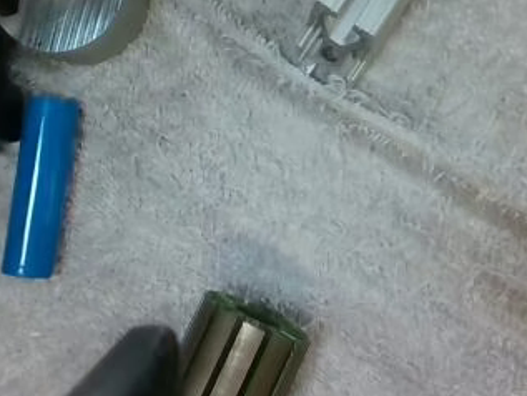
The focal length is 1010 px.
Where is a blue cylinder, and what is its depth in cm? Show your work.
Pixel: (40, 188)
Edge pixels: (28, 279), (55, 98)
Span in pixels = √((55 − 28)² + (279 − 98)²) = 183 px
True span ≈ 6.3 cm
Distance from the camera = focal length × true span ÷ span in pixels = 1010 × 6.3 ÷ 183 = 34.8 cm
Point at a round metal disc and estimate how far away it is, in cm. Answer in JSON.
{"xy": [85, 2], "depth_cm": 34.7}
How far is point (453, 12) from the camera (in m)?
0.360
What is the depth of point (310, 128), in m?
0.361
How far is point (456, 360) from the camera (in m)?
0.348
